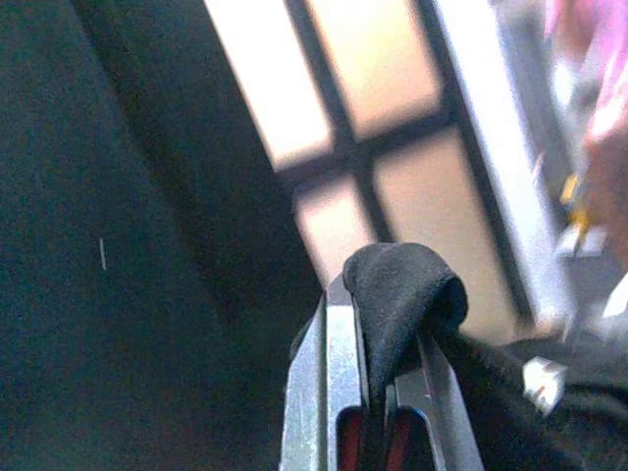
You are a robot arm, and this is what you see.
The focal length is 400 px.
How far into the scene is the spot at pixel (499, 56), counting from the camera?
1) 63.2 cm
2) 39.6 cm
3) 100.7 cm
3
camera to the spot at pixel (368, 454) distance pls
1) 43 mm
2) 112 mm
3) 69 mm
3
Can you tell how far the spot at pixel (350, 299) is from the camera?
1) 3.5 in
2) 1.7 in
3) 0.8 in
1
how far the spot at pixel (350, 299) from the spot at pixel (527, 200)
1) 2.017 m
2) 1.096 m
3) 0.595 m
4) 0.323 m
2
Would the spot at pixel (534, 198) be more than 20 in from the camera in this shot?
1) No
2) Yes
2
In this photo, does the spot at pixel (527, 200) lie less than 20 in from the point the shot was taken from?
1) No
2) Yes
1
